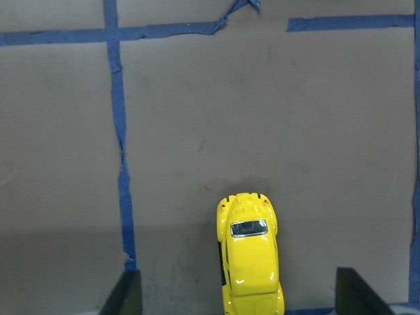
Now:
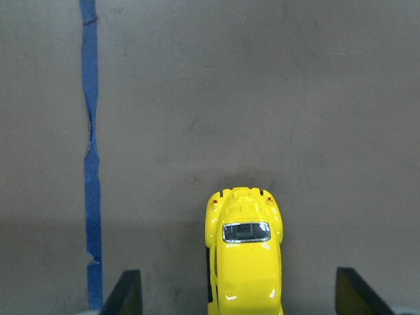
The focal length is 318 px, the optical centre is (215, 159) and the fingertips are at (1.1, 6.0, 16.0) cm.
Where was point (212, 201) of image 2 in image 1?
[220, 205]
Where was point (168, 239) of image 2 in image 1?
[188, 238]
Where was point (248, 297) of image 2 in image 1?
[253, 279]
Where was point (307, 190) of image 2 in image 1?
[295, 192]
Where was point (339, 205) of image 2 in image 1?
[322, 203]
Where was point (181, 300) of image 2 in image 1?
[201, 285]
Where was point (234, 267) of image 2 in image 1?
[241, 256]
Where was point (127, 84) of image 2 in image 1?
[148, 118]
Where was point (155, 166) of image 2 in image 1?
[174, 181]
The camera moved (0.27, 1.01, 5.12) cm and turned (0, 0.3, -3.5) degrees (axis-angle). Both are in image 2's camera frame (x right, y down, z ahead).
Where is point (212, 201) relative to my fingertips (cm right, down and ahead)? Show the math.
In image 1: (220, 205)
Lens distortion: small
Corrected for the turn = (220, 205) rotated by (0, -0.3, 3.5) degrees = (216, 205)
Disparity in x = 216 - 212 = 4 px, too small to triangulate
Depth ~ 17.6 cm
Right of the camera = (x - centre x) * depth / focal length = (212 - 215) * 17.6 / 318 = -0.2 cm
Down from the camera = (y - centre y) * depth / focal length = (201 - 159) * 17.6 / 318 = 2.3 cm
From the fingertips = (right, down, depth) - fingertips = (-0.2, 2.3, 17.6) - (1.1, 6.0, 16.0) = (-1.3, -3.7, 1.6) cm
Between the fingers? no
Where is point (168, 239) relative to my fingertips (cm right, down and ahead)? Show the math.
In image 1: (188, 238)
Lens distortion: small, but the parallax is too slight for a reliable depth
Depth ~ 19.8 cm
Right of the camera = (x - centre x) * depth / focal length = (168 - 215) * 19.8 / 318 = -2.9 cm
Down from the camera = (y - centre y) * depth / focal length = (239 - 159) * 19.8 / 318 = 5.0 cm
From the fingertips = (right, down, depth) - fingertips = (-2.9, 5.0, 19.8) - (1.1, 6.0, 16.0) = (-4.0, -1.0, 3.8) cm
Between the fingers? no
